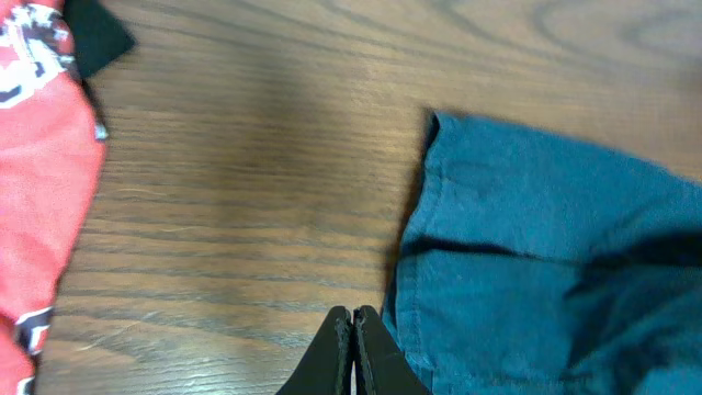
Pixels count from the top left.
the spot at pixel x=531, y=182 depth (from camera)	26.1 cm
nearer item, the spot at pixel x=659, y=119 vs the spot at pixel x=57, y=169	The spot at pixel x=57, y=169
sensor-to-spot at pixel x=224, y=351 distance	19.5 cm
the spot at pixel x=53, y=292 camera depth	17.8 cm
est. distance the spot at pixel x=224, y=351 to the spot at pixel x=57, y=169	13.0 cm
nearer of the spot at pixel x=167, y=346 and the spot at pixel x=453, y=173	The spot at pixel x=167, y=346
